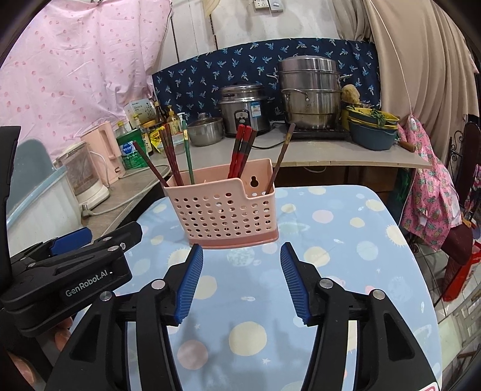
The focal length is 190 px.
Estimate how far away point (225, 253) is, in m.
0.347
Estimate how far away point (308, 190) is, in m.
0.477
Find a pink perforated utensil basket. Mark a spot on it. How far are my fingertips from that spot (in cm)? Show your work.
Where the fingertips would meet: at (243, 253), depth ≈ 12.9 cm
Pink perforated utensil basket: at (219, 212), depth ≈ 31.5 cm
Ahead = object depth - fingertip depth = 31.5 - 12.9 = 18.6 cm
Right of the fingertips ≈ -3.9 cm
Down from the fingertips ≈ -1.9 cm
Straight-line distance = √(ahead² + right² + down²) = √(18.6² + (-3.9)² + (-1.9)²) = 19.1 cm
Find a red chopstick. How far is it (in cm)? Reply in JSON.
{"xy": [241, 128], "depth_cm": 23.8}
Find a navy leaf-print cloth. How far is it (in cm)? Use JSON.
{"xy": [189, 86], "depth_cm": 99.4}
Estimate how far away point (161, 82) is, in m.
0.984
